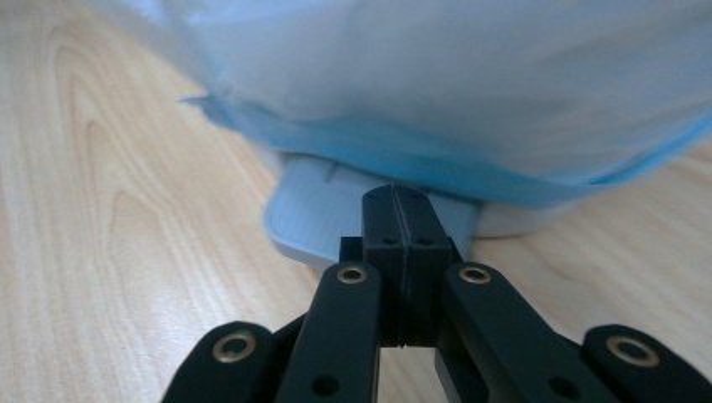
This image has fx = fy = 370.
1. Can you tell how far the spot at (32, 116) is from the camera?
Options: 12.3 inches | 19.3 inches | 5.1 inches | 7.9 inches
7.9 inches
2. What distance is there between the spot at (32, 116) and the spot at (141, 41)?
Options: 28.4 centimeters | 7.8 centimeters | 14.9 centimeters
7.8 centimeters
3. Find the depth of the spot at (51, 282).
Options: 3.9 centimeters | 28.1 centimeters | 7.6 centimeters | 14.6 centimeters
14.6 centimeters
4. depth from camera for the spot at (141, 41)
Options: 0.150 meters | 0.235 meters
0.235 meters
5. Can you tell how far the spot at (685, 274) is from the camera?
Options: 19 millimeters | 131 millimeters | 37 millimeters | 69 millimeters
131 millimeters
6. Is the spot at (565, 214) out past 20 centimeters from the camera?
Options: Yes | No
No
